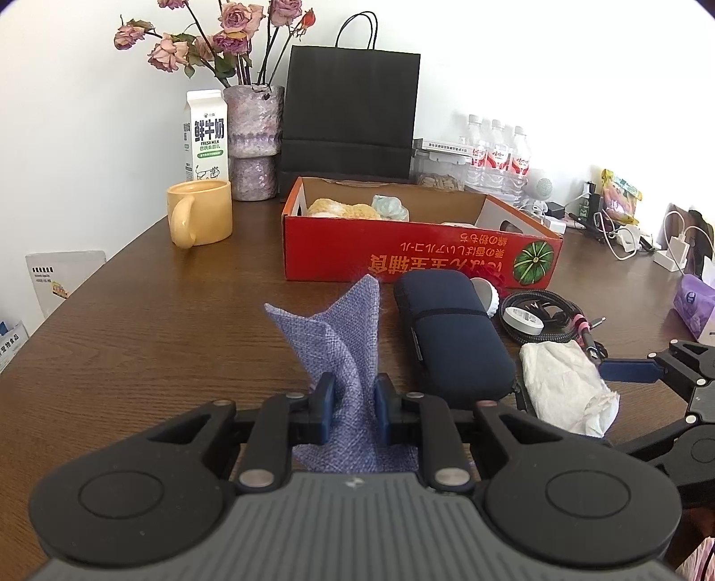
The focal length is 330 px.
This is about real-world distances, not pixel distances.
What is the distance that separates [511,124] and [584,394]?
0.741 m

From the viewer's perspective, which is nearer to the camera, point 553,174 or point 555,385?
point 555,385

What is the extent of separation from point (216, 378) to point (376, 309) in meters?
0.127

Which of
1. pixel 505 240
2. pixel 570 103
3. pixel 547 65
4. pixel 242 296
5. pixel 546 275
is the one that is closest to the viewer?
pixel 242 296

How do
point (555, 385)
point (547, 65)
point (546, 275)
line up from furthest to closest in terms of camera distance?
1. point (547, 65)
2. point (546, 275)
3. point (555, 385)

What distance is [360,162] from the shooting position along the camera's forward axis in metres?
0.617

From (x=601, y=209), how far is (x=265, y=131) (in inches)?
34.90

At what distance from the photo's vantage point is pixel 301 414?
3.79 inches

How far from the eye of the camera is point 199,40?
0.470m

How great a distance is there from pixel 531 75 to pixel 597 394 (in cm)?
81.4

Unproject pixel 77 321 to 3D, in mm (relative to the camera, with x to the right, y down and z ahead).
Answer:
(-279, 23, 248)

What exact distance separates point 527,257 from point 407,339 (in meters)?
0.203

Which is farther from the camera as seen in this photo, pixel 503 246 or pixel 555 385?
pixel 503 246

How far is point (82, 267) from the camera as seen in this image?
2.525 feet

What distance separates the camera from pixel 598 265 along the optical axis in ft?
1.668

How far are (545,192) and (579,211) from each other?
0.571ft

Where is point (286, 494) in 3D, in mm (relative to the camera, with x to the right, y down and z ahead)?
(-13, 36, 54)

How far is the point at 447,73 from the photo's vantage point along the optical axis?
0.621 metres

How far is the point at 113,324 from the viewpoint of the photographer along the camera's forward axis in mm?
253

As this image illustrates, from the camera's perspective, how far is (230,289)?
32.5 cm

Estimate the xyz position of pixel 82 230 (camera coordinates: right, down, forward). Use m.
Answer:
(-0.803, -0.200, 0.720)

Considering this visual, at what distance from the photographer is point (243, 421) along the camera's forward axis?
0.291ft

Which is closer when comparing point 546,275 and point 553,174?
point 546,275
